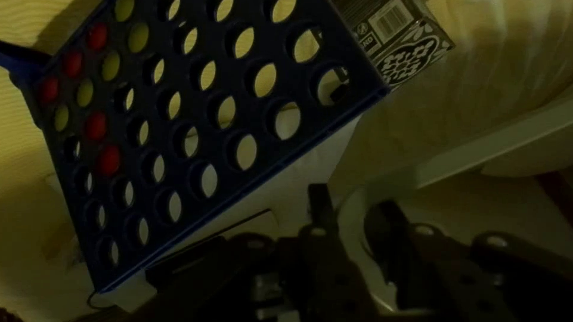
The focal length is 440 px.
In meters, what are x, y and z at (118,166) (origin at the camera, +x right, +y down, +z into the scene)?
(-0.128, 0.004, 0.329)

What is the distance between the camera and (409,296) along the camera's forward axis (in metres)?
0.13

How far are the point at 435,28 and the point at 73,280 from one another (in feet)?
2.84

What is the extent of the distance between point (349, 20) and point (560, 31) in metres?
0.68

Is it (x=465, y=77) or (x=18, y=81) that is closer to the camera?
(x=18, y=81)

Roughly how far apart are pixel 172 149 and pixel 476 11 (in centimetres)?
57.5

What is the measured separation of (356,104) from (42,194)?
526mm

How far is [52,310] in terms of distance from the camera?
3.505ft

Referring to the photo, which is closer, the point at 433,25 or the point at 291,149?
the point at 291,149

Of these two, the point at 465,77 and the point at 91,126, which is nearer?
the point at 91,126

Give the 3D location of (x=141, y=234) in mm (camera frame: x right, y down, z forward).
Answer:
(-108, 55, 322)

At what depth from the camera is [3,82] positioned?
0.41 metres

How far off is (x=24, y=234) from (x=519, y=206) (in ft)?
6.22

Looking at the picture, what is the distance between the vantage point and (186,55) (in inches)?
11.83

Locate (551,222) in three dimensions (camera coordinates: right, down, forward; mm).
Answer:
(1155, 269, 1954)

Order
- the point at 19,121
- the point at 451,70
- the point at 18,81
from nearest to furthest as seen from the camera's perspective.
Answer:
the point at 18,81
the point at 19,121
the point at 451,70

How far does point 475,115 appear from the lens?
1225 millimetres

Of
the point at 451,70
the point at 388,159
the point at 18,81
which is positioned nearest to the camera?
the point at 18,81

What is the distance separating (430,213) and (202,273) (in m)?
1.76

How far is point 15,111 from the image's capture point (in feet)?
1.47

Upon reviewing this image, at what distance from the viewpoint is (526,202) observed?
1960 millimetres

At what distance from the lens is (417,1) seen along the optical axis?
451 mm

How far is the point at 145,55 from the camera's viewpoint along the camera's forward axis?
31.8 centimetres
